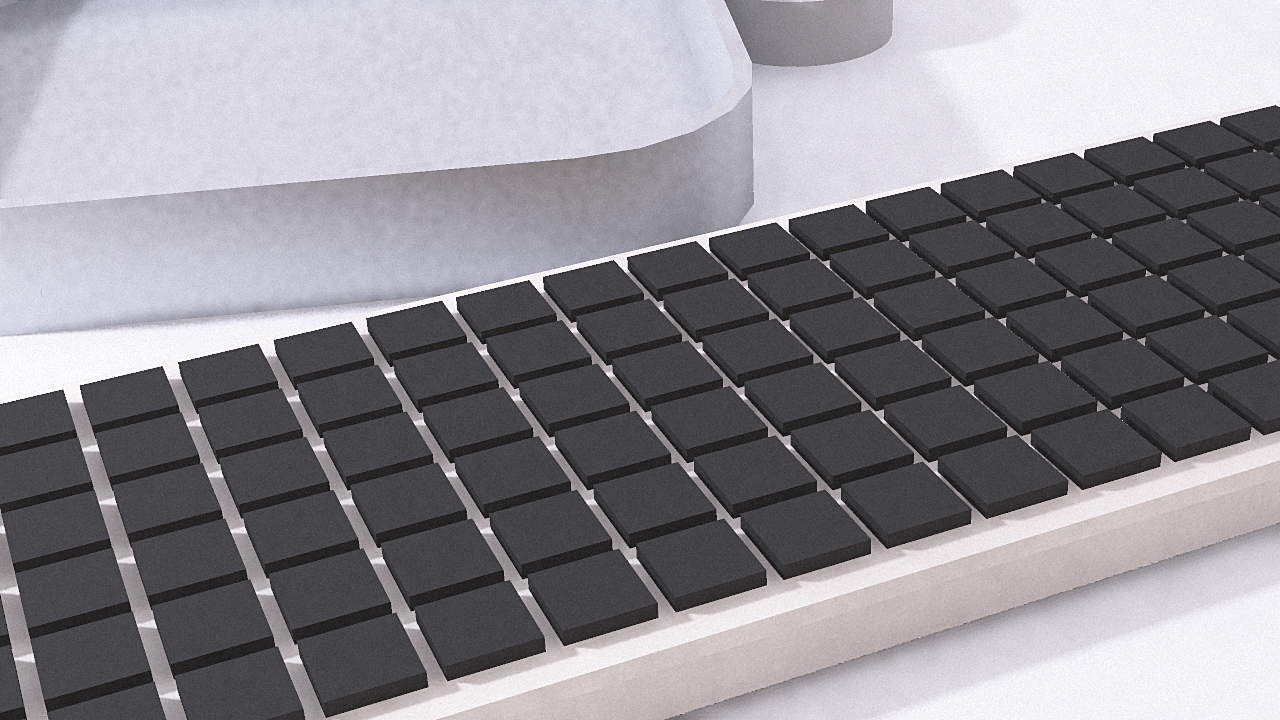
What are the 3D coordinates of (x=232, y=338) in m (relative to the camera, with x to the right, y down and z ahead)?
(-0.089, -0.005, 0.411)

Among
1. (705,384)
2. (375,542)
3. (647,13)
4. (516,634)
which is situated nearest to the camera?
(516,634)

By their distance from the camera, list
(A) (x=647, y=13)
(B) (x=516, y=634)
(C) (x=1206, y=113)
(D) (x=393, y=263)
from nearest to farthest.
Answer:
1. (B) (x=516, y=634)
2. (D) (x=393, y=263)
3. (C) (x=1206, y=113)
4. (A) (x=647, y=13)

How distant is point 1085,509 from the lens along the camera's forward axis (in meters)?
0.319

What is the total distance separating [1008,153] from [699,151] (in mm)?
94

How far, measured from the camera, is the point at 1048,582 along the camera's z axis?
0.317m

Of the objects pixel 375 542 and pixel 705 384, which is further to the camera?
pixel 705 384

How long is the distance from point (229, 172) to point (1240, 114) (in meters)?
0.248

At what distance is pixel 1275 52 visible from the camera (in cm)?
52.5

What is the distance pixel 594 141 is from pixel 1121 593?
8.34 inches

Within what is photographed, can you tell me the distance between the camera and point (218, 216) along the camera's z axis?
1.339 ft

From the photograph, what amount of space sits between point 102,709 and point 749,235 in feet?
0.589

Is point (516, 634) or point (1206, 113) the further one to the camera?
point (1206, 113)

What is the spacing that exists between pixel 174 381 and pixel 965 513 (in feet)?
0.512

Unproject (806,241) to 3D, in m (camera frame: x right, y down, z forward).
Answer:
(0.036, -0.025, 0.405)

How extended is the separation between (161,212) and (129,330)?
2.9 cm

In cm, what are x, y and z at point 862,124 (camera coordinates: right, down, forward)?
(5.8, -6.2, 49.5)

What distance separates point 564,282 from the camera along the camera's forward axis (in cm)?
39.0

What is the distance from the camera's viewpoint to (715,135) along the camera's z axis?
42.7cm

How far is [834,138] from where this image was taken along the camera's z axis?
19.21 inches

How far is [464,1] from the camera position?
0.581m

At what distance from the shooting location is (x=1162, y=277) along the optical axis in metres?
0.387
